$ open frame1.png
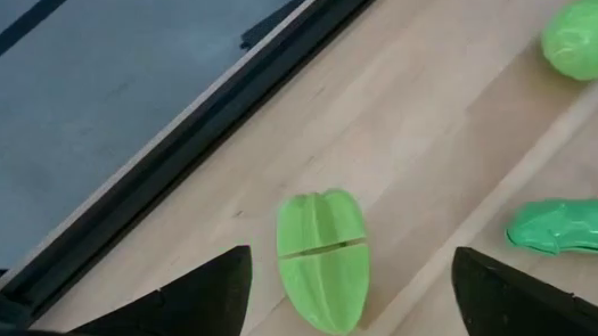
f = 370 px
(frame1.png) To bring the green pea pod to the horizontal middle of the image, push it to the left.
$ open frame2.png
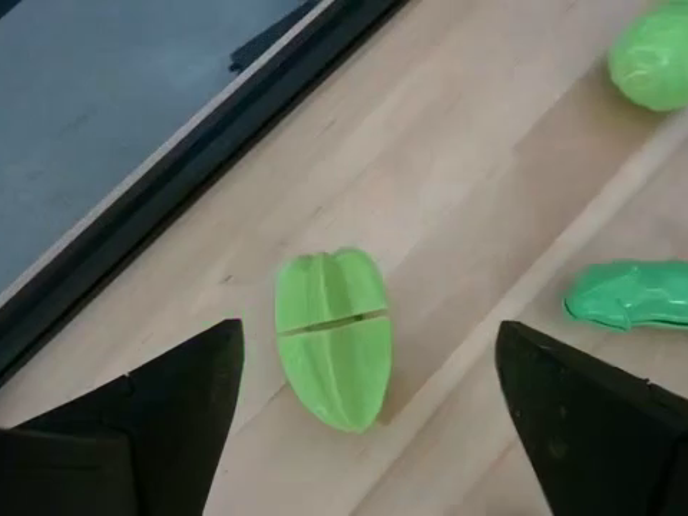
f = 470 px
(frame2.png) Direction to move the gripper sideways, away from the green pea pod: left.
